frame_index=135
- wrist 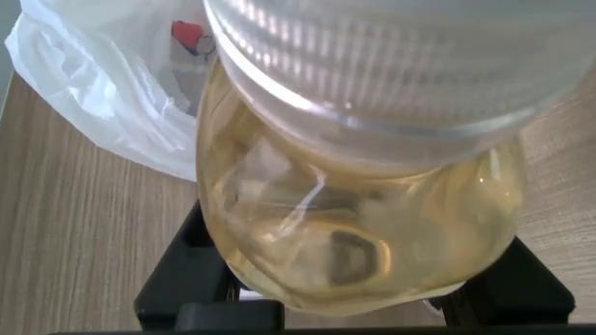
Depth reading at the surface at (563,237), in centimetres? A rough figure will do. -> 30 centimeters.
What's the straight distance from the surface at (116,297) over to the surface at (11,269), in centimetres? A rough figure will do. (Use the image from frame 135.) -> 6 centimeters.
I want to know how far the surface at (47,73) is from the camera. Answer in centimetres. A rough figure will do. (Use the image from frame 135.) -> 19 centimeters.
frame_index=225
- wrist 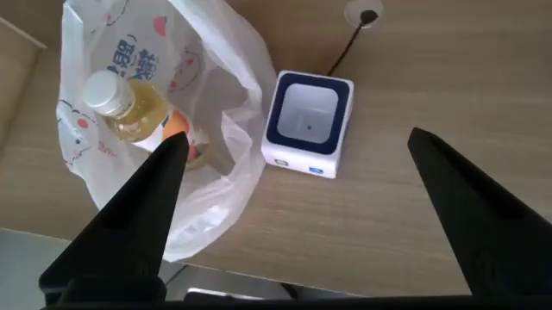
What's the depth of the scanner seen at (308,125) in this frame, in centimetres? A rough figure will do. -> 33 centimeters.
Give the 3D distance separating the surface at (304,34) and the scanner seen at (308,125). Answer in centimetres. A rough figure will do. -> 18 centimeters.
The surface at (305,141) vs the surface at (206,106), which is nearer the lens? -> The surface at (305,141).
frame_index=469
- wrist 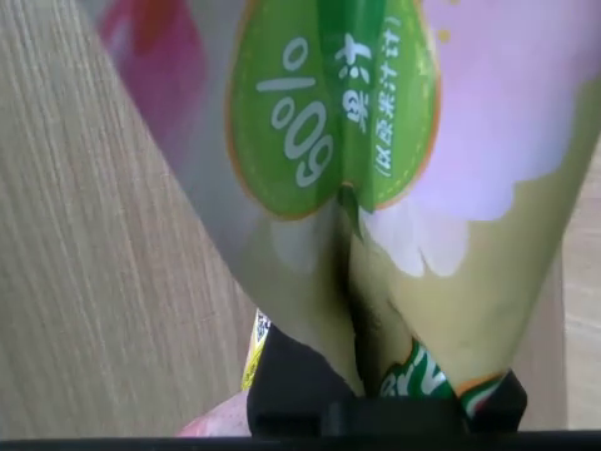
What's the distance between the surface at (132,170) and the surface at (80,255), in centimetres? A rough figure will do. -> 5 centimeters.
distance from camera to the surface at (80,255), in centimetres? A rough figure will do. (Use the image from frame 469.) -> 21 centimeters.
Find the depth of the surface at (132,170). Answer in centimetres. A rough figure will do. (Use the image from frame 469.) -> 22 centimeters.
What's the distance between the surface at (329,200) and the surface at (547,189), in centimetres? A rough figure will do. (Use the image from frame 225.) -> 24 centimeters.
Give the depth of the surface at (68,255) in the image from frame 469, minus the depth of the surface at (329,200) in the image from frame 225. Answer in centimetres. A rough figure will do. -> -14 centimeters.
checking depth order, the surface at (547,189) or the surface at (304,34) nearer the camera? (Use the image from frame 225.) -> The surface at (547,189).
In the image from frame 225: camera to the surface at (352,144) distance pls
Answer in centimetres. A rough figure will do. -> 37 centimeters.
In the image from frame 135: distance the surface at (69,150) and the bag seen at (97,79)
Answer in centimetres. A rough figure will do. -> 8 centimeters.
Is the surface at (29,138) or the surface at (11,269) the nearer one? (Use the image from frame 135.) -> The surface at (11,269).
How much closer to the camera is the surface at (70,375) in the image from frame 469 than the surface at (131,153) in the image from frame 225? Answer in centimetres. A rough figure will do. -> 13 centimeters.
